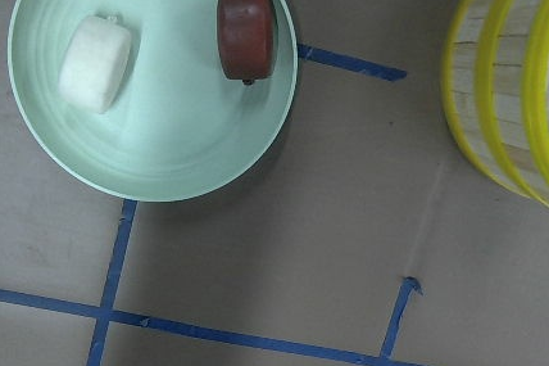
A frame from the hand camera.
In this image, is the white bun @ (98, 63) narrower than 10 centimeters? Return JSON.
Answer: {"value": true}
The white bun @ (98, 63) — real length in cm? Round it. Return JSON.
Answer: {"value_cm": 7}
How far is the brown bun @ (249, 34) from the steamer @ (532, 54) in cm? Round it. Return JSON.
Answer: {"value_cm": 18}
